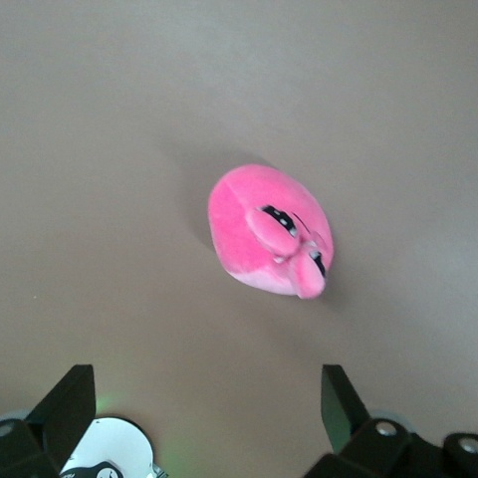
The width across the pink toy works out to 0.171 metres.
